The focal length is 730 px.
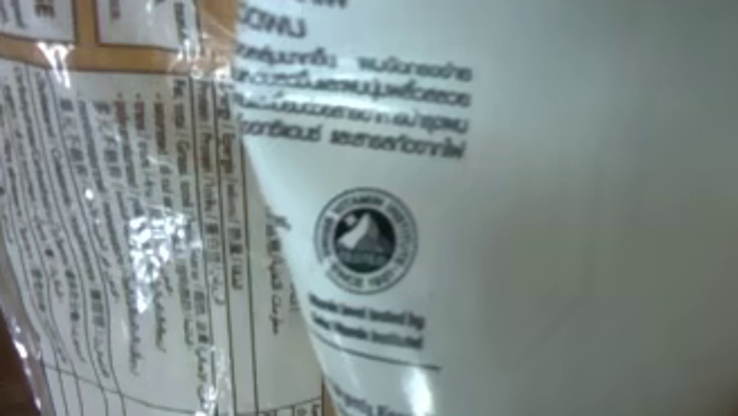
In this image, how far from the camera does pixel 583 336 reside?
0.06m

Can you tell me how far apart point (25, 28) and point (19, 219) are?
2.8cm

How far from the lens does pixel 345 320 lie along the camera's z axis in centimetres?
6.4

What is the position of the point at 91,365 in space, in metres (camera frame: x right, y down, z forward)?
(-0.041, 0.024, 0.116)

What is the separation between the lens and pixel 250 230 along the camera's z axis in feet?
0.33

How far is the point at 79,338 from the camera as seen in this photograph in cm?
11.5

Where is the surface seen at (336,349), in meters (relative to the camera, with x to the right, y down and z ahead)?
(-0.003, 0.013, 0.066)

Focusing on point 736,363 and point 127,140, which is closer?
point 736,363

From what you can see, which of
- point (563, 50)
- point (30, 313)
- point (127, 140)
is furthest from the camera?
point (30, 313)

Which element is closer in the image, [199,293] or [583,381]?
[583,381]

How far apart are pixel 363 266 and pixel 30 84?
0.06 meters

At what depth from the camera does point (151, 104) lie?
96mm

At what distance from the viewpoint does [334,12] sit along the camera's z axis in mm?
59

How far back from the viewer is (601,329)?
2.25 inches

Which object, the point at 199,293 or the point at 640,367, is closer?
the point at 640,367

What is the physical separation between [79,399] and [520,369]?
86 mm

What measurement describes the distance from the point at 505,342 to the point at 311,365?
2.26 inches

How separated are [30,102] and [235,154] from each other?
0.088 feet

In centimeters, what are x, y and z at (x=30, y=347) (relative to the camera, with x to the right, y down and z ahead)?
(-5.3, 2.2, 12.5)

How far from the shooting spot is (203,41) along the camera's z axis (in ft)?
0.30

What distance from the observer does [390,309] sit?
0.202ft

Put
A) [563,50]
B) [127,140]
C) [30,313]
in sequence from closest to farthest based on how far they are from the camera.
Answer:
[563,50] → [127,140] → [30,313]

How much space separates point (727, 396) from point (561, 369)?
0.054 ft
